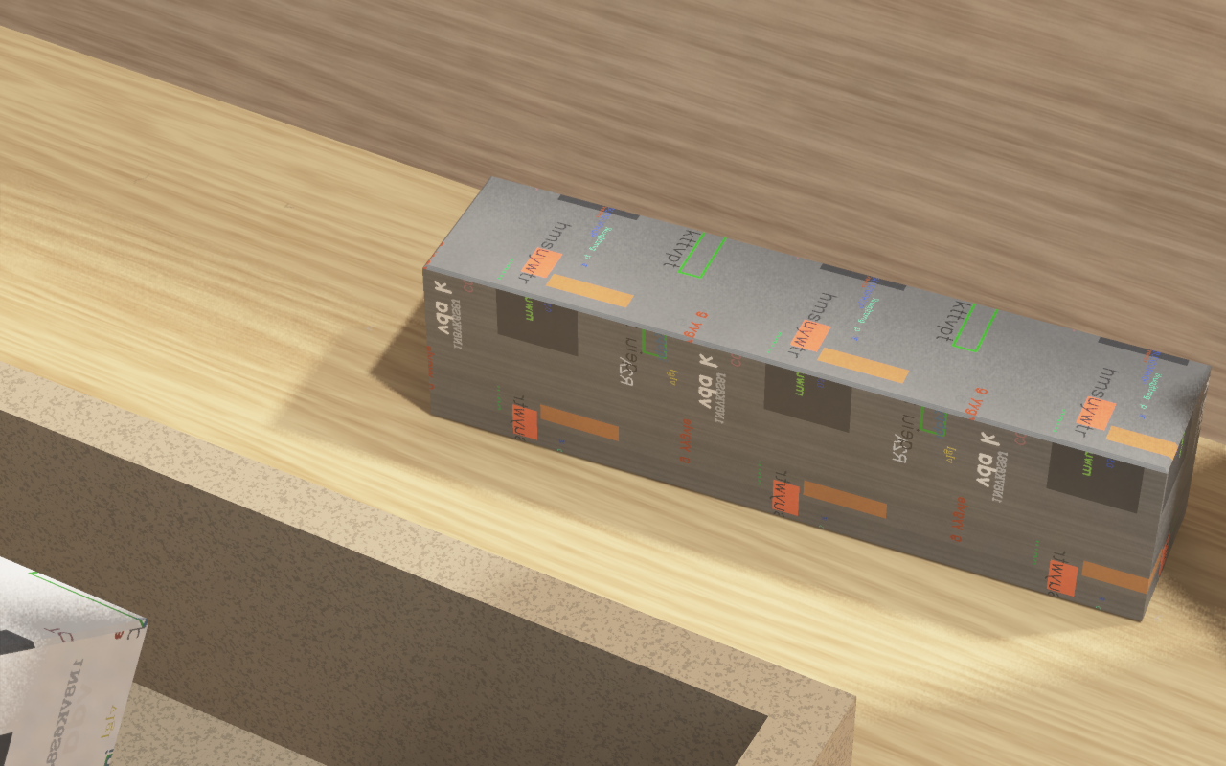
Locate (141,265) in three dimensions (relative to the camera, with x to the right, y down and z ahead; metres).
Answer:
(-0.124, -0.031, 0.761)

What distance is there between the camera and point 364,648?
1.952 feet

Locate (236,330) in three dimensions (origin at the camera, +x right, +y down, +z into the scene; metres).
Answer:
(-0.096, -0.013, 0.741)

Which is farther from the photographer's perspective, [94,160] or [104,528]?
[94,160]

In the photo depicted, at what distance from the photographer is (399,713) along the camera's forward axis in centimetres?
60.3

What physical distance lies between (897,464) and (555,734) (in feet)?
0.406

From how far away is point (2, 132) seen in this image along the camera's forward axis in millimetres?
804

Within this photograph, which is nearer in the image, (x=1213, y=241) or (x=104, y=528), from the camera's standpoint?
(x=104, y=528)

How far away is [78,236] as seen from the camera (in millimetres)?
770

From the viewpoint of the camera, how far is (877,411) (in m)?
0.655

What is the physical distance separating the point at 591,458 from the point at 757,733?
172 millimetres

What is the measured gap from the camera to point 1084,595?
66.5 cm

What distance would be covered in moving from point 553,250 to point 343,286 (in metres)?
0.086

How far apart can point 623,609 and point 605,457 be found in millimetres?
139

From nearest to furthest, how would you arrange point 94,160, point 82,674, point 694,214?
1. point 82,674
2. point 94,160
3. point 694,214

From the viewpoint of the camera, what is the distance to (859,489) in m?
0.673

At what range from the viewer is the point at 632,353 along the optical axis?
0.675m

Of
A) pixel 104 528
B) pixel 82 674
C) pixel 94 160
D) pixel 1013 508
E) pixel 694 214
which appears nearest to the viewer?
pixel 82 674

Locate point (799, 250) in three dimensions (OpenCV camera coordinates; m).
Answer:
(0.057, -0.040, 0.880)

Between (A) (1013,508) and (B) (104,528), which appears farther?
(A) (1013,508)

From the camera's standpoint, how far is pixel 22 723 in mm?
406

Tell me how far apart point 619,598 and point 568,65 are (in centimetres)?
25.8

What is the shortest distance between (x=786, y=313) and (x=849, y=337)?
0.053 feet
